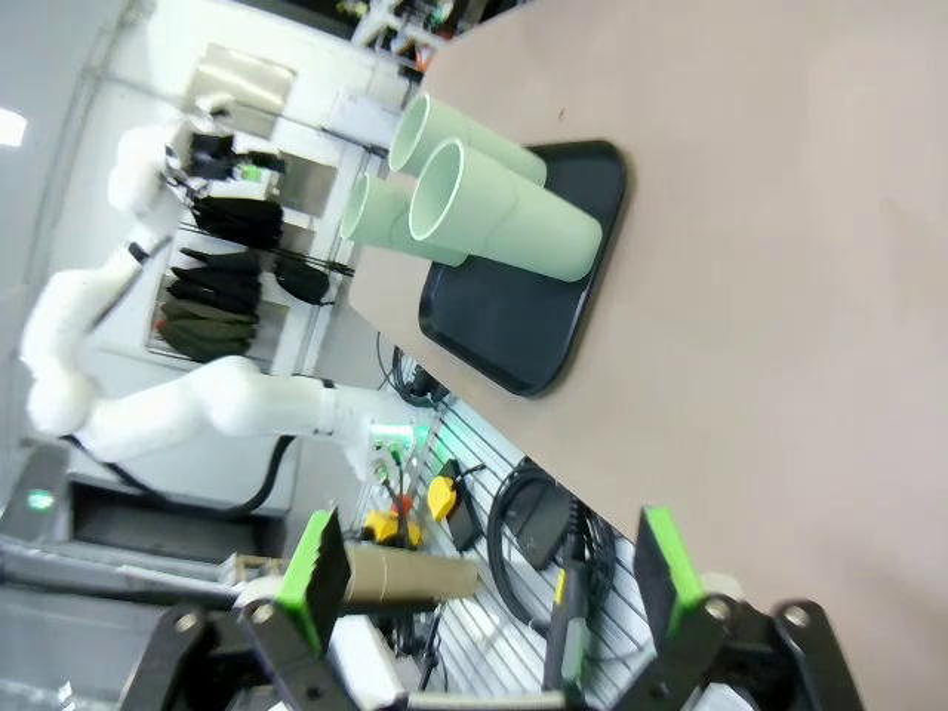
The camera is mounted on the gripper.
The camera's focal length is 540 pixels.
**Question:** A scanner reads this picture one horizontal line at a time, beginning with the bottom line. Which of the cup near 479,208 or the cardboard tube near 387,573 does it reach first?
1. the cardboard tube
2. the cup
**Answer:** 1

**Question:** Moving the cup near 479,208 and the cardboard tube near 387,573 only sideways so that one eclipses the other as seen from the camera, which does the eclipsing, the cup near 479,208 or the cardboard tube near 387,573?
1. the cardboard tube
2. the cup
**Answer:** 2

